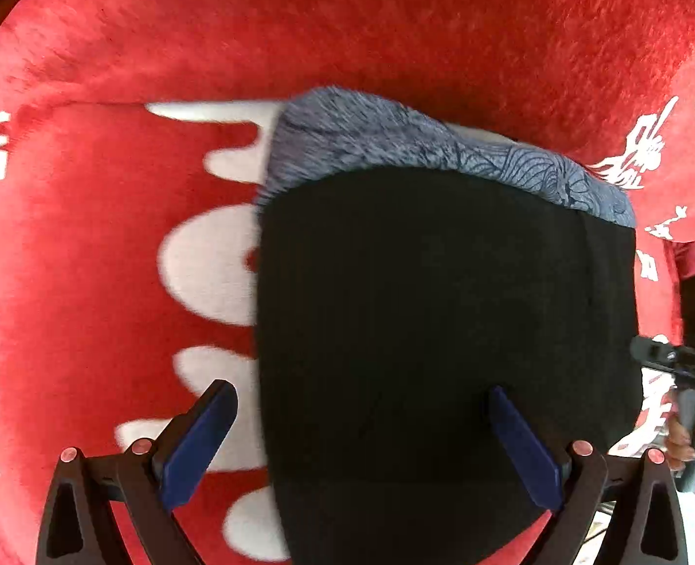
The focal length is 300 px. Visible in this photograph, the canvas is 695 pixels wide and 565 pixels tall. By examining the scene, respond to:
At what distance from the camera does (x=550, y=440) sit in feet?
0.209

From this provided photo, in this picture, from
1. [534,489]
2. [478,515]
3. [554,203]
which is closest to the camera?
[534,489]

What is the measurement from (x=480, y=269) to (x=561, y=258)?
0.056m

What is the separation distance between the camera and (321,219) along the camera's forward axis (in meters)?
0.129

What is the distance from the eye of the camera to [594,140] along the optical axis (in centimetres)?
18.4

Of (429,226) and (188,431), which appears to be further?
(429,226)

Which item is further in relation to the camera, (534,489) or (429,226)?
(429,226)

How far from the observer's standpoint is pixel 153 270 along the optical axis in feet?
0.398

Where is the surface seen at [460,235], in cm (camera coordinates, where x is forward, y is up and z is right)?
(12.8, 2.2, 5.1)

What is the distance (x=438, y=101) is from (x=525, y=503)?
0.243 m

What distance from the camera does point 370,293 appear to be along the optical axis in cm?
12.0

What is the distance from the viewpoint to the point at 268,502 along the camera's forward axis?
0.380 ft

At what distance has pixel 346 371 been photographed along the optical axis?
112 mm

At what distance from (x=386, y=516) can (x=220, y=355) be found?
0.101 meters

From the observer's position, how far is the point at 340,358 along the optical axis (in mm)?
113

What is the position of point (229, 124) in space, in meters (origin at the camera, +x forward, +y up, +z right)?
(0.153, 0.096, -0.071)

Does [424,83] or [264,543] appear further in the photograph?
[424,83]

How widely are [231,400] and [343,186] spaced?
0.104 metres

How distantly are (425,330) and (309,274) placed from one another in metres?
0.052

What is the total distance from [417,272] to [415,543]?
12.1cm

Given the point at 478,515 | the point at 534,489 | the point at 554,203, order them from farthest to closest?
the point at 554,203, the point at 478,515, the point at 534,489

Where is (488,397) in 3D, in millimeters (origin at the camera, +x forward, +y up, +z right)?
(106, -46, 57)

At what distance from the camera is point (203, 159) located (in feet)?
0.464
